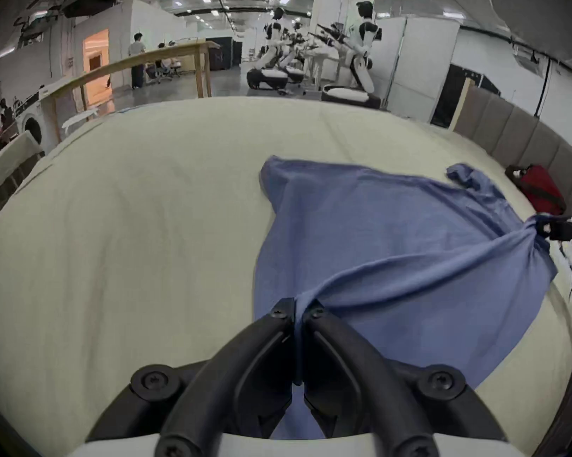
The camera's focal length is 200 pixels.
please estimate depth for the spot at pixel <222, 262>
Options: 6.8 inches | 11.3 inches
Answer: 6.8 inches
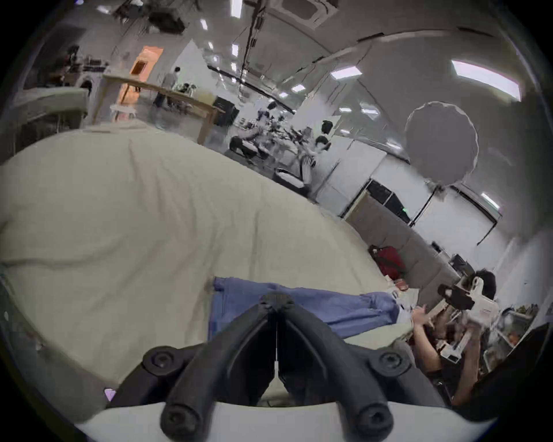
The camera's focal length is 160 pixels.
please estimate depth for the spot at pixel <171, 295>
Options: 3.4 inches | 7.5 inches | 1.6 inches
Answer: 7.5 inches
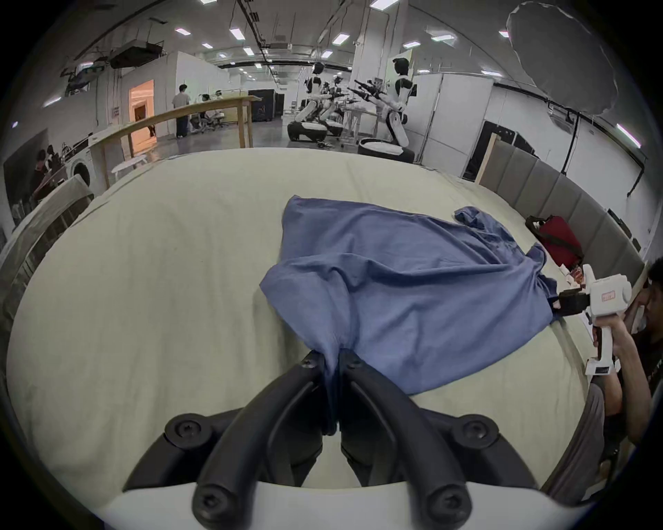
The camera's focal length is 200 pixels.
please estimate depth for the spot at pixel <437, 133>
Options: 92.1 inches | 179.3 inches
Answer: 92.1 inches
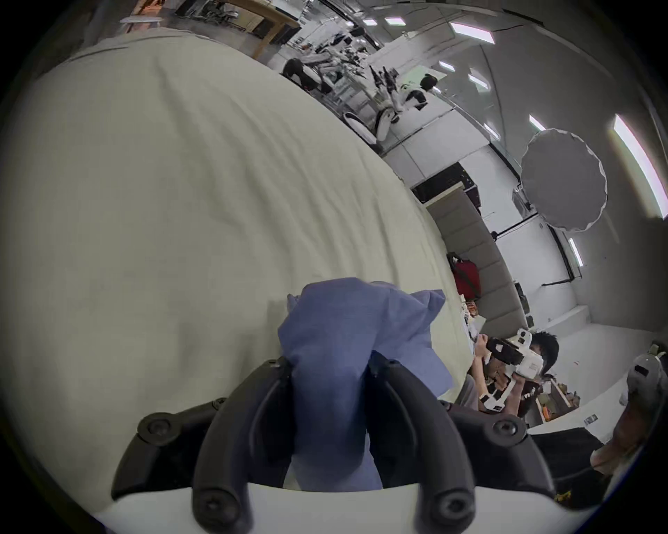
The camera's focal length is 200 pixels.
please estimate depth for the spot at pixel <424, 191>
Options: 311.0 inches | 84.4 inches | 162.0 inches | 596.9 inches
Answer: 162.0 inches
